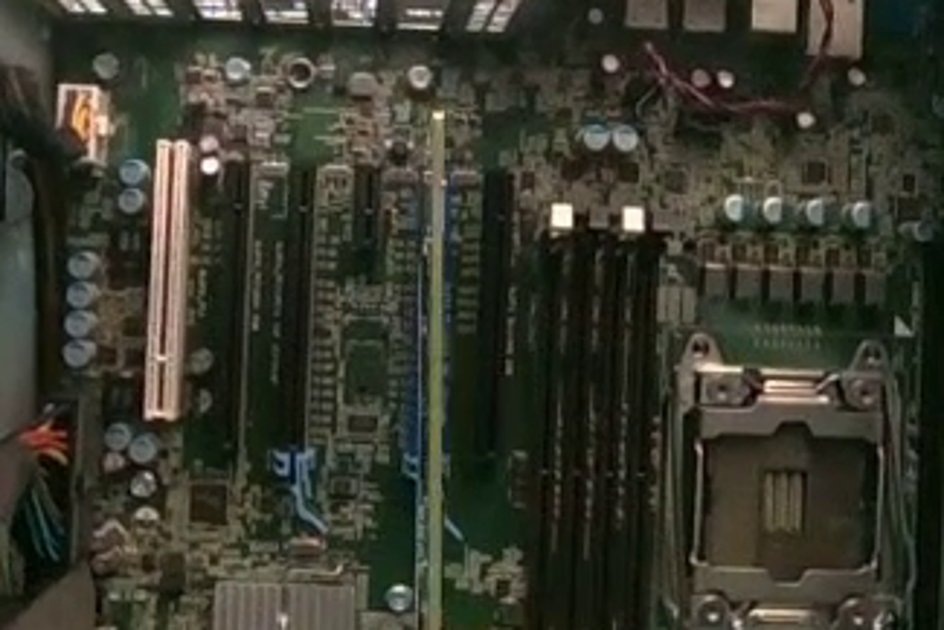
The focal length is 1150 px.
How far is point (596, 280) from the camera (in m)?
0.364
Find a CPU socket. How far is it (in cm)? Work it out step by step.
Position in the image: (782, 457)
Edges: (666, 493), (895, 502)
Apparent size = sqrt((895 - 666)^2 + (502 - 493)^2) = 229 px
True size: about 7.5 cm
Depth = focal length * true size / apparent size = 1150 * 7.5 / 229 = 37.7 cm
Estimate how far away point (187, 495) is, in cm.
36.2
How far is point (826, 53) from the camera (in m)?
0.342
